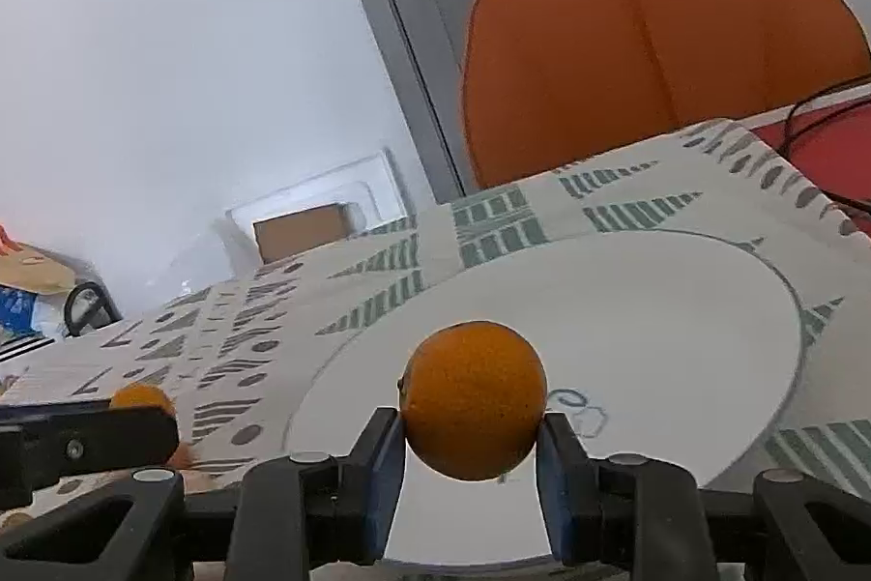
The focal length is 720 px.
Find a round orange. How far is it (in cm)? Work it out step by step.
Pixel: (477, 411)
Endpoints: (472, 321), (472, 480)
Span in the image = 480 − 321 = 159 px
Physical span ≈ 3.1 cm
Distance = focal length × physical span ÷ span in the image = 720 × 3.1 ÷ 159 = 14.0 cm
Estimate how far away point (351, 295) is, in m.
0.481
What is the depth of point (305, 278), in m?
0.550
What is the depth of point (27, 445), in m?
0.143
